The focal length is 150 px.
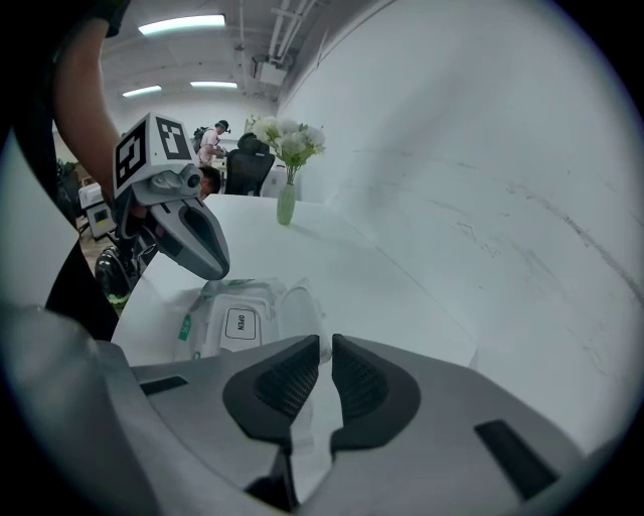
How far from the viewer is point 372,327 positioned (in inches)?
9.61

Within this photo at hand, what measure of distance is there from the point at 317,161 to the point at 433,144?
901 mm

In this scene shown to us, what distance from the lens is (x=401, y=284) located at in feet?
1.226

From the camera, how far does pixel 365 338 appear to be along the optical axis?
0.730ft

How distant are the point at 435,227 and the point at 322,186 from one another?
30.99 inches

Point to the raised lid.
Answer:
(299, 306)

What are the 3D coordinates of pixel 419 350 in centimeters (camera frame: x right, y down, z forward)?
(17.0, 15.9, 21.7)

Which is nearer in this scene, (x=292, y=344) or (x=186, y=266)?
(x=292, y=344)

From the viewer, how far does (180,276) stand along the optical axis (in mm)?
220

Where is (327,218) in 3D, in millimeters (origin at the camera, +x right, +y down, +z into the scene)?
(25, -192, 690)

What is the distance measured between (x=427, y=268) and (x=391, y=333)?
23.5 centimetres

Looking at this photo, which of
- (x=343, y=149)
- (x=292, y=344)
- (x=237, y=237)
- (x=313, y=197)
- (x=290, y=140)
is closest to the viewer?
(x=292, y=344)

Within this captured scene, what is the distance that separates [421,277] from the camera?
38.6 cm

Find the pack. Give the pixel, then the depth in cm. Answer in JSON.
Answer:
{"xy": [232, 320], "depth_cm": 14.5}

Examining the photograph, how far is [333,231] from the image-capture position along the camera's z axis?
0.567 metres

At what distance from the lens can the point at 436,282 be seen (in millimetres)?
346

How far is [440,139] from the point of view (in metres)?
0.291

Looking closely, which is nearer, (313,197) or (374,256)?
(374,256)

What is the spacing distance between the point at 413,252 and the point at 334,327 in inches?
13.07
